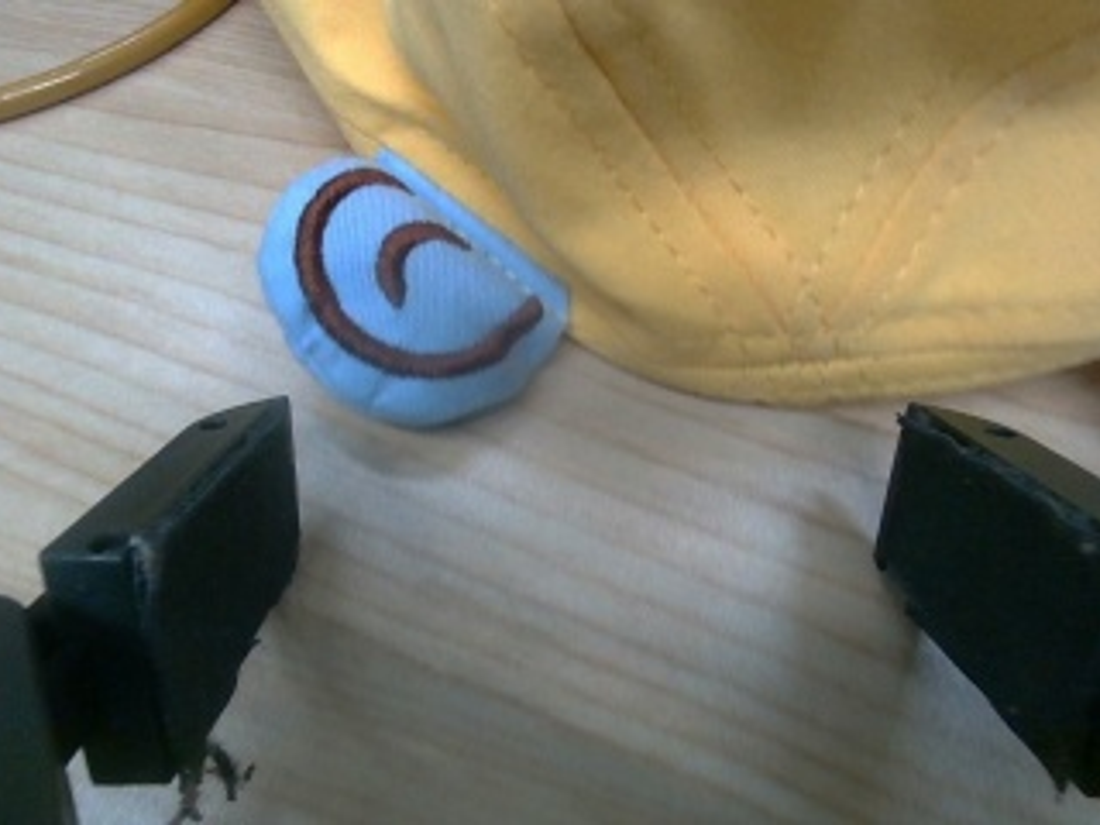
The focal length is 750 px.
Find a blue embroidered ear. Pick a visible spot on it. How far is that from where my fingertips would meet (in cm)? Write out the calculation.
Where the fingertips would meet: pixel (573, 455), depth ≈ 11.2 cm
Blue embroidered ear: pixel (417, 307), depth ≈ 10.2 cm
Ahead = object depth - fingertip depth = 10.2 - 11.2 = -1.0 cm
Right of the fingertips ≈ -2.2 cm
Down from the fingertips ≈ -2.1 cm
Total distance = √(ahead² + right² + down²) = √((-1.0)² + (-2.2)² + (-2.1)²) = 3.2 cm
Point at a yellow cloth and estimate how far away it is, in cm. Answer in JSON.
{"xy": [867, 197], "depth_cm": 8.8}
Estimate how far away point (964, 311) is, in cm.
9.4
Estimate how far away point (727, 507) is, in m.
0.11
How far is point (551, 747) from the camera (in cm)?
9.3
